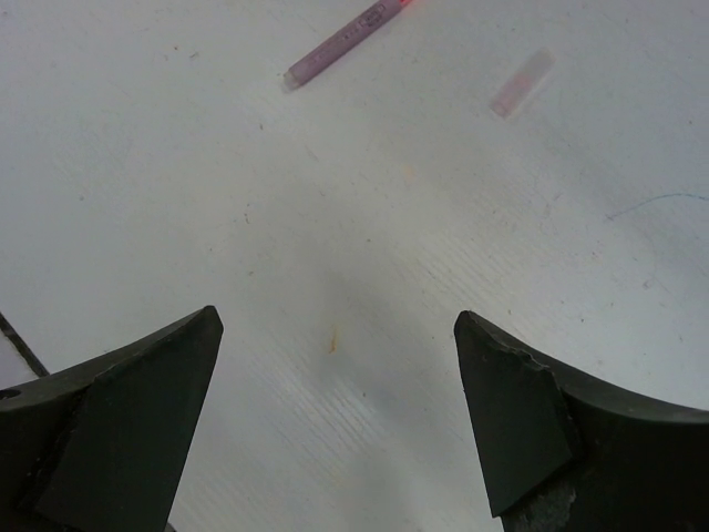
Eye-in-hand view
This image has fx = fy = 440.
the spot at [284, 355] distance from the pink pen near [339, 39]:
7.4 in
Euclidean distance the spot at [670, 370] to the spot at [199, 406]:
9.1 in
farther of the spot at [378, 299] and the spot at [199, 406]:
The spot at [378, 299]
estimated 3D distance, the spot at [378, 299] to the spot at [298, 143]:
4.1 in
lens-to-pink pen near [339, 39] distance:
10.0 in
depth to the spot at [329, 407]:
9.6 in
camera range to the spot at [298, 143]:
10.2 in
